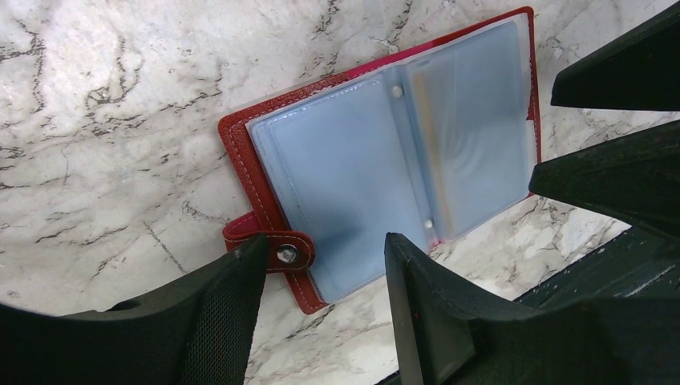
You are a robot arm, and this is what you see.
Width across the card holder seen at (395, 150), please.

About 10.0 centimetres, judging by the image.

